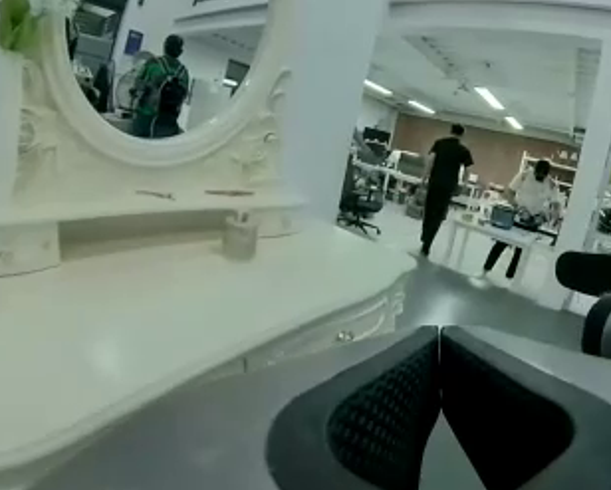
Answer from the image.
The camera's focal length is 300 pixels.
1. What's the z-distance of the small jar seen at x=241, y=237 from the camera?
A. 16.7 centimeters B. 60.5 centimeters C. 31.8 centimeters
B
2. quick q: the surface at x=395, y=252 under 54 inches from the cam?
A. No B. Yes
B
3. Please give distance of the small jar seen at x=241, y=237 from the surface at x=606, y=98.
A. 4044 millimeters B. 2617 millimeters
B
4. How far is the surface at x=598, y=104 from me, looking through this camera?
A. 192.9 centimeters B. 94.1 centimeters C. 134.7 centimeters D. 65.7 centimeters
C
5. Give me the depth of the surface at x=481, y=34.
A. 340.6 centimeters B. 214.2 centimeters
B
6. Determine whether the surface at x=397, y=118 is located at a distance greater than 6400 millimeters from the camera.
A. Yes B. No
B
